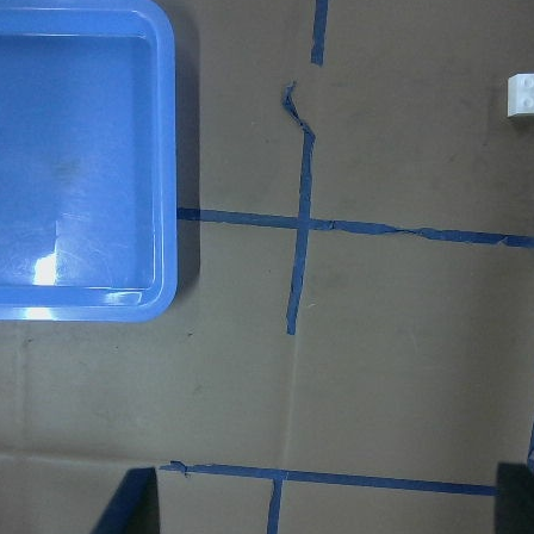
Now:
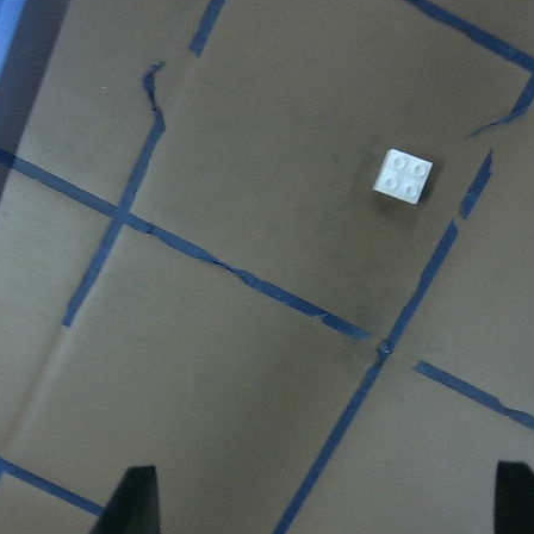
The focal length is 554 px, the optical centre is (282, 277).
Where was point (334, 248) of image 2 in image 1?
[493, 178]
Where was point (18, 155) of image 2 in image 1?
[201, 208]
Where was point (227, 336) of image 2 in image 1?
[428, 290]
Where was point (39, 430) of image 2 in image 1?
[299, 432]
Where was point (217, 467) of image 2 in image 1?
[460, 405]
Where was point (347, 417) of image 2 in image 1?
out of view
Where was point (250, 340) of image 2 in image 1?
[450, 285]
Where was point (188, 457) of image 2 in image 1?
[433, 406]
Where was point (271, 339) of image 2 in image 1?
[467, 277]
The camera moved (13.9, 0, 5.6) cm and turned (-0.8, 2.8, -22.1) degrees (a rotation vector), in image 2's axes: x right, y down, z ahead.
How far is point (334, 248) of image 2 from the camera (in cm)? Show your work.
Match in image 1: (493, 178)
Lens distortion: small
With the camera's turn undone = (493, 178) rotated by (0.8, -2.8, 22.1) degrees = (486, 252)
Shift in x = 486 - 334 = 152 px
Pixels from centre = 486 - 282 = 204 px
Depth = (focal length * move right - pixels from centre * move ahead) / shift = (554 * 13.9 - 204 * 5.6) / 152 = (7700.6 - 1142.4) / 152 = 6558.2 / 152 = 43.1 cm
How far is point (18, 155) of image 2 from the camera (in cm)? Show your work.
Match in image 1: (201, 208)
Lens distortion: small
With the camera's turn undone = (201, 208) rotated by (0.8, -2.8, 22.1) degrees = (207, 169)
Shift in x = 207 - 18 = 189 px
Pixels from centre = 207 - 282 = -75 px
Depth = (focal length * move right - pixels from centre * move ahead) / shift = (554 * 13.9 - (-75) * 5.6) / 189 = (7700.6 - (-420)) / 189 = 8120.6 / 189 = 43.0 cm
